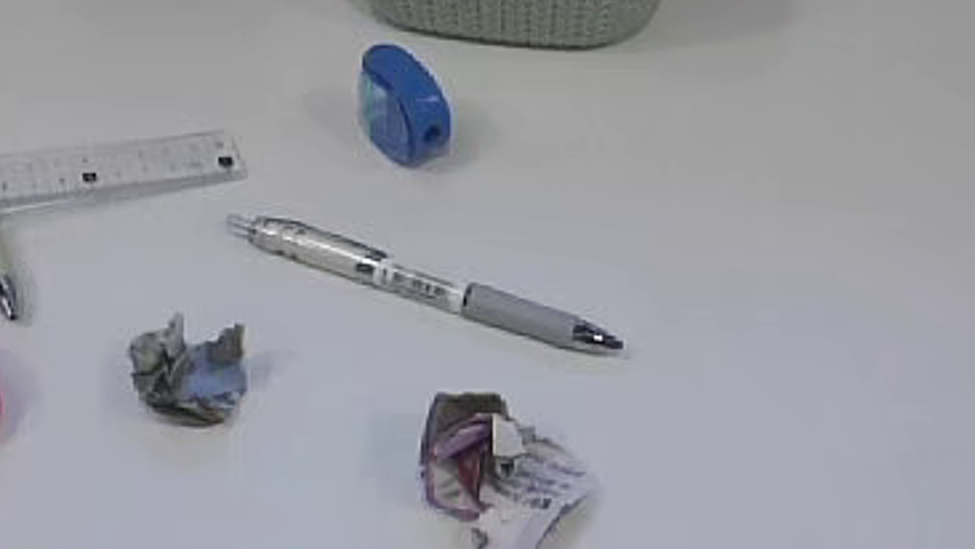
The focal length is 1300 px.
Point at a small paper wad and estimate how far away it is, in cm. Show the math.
Position in the image: (494, 475)
Edge pixels: (427, 424), (551, 529)
Size in pixels = √((551 − 427)² + (529 − 424)²) = 162 px
Real size ≈ 4.8 cm
Depth = focal length × real size ÷ size in pixels = 1300 × 4.8 ÷ 162 = 38.5 cm
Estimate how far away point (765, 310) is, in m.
0.454
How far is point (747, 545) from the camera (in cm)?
39.3
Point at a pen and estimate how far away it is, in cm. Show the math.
Position in the image: (315, 249)
Edge pixels: (227, 218), (619, 349)
Size in pixels = √((619 − 227)² + (349 − 218)²) = 413 px
Real size ≈ 15.2 cm
Depth = focal length × real size ÷ size in pixels = 1300 × 15.2 ÷ 413 = 47.8 cm
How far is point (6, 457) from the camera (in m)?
0.413
